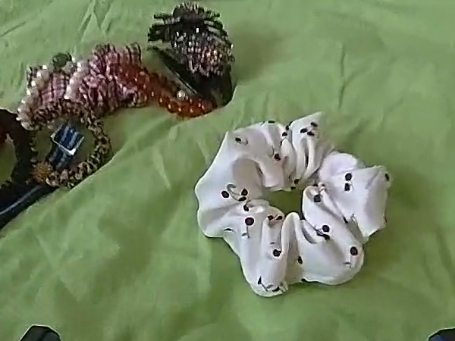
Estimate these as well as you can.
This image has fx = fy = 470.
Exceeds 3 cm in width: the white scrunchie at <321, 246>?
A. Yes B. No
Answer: A. Yes
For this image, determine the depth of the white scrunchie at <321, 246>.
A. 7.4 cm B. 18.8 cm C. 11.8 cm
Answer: B. 18.8 cm
